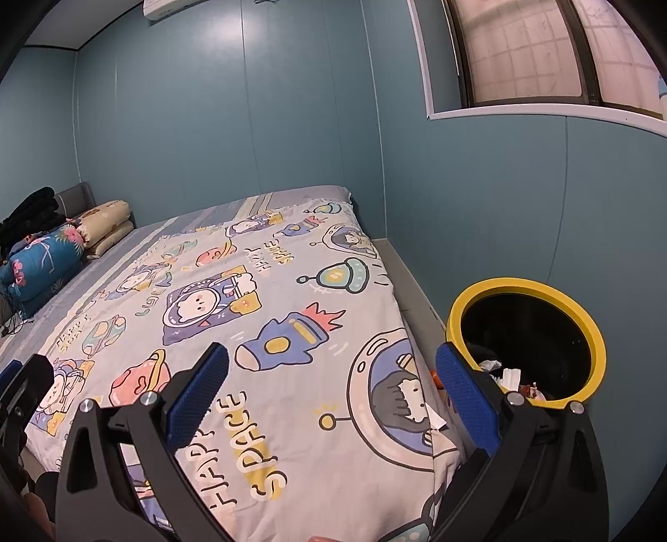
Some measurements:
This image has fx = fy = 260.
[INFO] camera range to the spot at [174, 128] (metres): 1.40
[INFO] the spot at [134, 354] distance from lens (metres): 0.42
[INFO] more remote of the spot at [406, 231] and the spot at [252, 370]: spot at [406, 231]
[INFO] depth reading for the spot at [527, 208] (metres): 0.45
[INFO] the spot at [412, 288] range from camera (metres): 1.32
